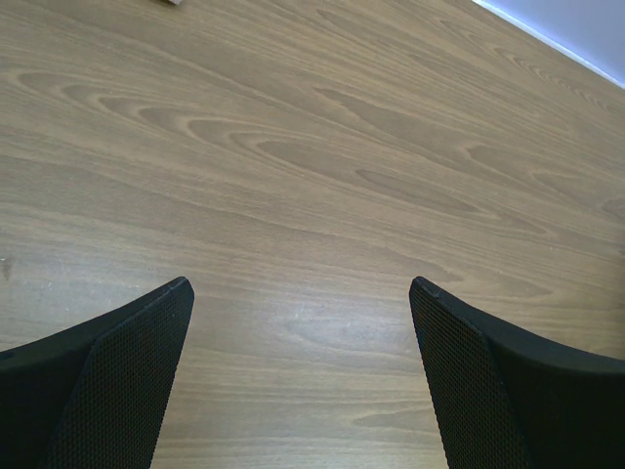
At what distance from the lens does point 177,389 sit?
253mm

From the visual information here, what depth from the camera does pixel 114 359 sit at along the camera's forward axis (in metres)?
0.093

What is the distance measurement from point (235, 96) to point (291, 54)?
0.078m

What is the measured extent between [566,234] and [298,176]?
35.7cm

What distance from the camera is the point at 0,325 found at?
223 millimetres

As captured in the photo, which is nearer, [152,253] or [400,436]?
[152,253]

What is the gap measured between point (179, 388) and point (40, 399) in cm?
20.2

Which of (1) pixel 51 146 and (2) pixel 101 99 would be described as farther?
(2) pixel 101 99

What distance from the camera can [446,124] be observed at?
1.398ft

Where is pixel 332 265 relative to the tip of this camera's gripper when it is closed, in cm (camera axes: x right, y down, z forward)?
(2.1, 0.3, 17.4)

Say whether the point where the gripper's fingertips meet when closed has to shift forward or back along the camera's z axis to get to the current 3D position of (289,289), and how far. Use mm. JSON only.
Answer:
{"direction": "forward", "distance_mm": 153}

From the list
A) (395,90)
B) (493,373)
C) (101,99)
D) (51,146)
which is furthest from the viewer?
(395,90)

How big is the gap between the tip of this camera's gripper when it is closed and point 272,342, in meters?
0.151

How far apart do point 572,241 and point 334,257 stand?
13.24 inches

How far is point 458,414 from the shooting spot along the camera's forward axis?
0.101m

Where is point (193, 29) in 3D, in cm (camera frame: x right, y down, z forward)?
(-10.4, -17.9, 32.4)

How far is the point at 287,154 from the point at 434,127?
182mm

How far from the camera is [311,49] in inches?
14.63

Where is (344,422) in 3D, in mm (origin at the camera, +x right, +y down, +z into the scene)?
(23, 142, 294)

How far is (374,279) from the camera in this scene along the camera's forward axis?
13.27 inches

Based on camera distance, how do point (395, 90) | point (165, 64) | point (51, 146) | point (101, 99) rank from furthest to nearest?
point (395, 90) > point (165, 64) > point (101, 99) > point (51, 146)

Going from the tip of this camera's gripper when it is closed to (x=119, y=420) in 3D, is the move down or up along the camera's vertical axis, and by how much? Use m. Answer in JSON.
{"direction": "down", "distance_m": 0.027}

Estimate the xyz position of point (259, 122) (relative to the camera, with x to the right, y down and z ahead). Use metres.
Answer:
(-0.048, -0.100, 0.328)

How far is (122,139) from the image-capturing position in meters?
0.278

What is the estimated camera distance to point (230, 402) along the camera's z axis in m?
0.264

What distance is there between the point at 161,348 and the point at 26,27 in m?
0.284

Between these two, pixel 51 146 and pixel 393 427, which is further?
pixel 393 427
